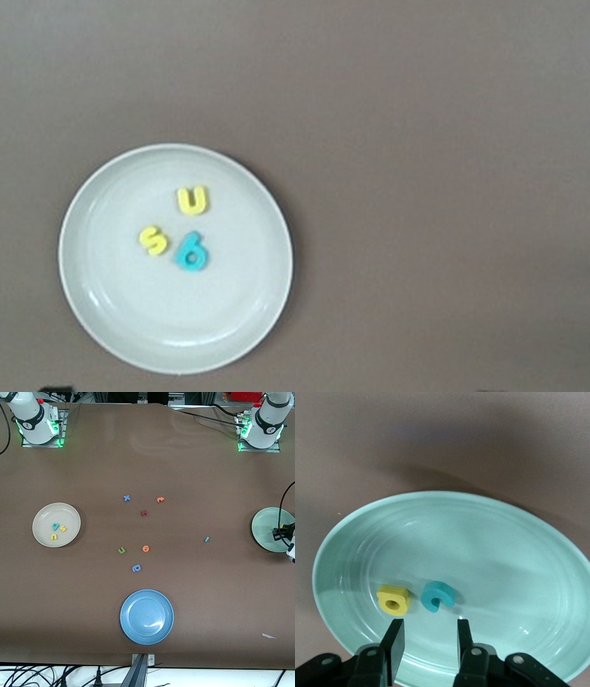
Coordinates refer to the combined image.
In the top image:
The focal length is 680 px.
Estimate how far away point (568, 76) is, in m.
0.566
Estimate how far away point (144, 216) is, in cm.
58.7
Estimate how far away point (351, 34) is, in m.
0.567
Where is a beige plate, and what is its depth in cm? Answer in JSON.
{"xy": [139, 305], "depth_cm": 59.7}
